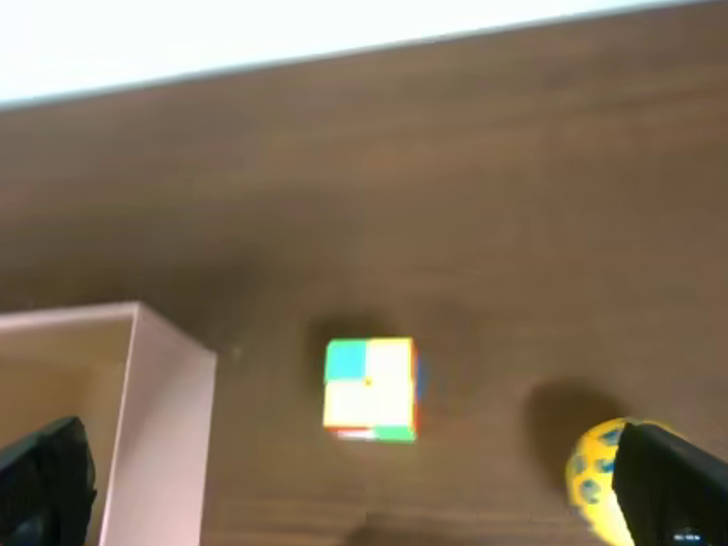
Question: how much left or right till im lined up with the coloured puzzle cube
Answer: 0.005 metres to the right

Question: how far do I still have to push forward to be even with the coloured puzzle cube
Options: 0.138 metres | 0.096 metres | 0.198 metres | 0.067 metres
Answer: 0.198 metres

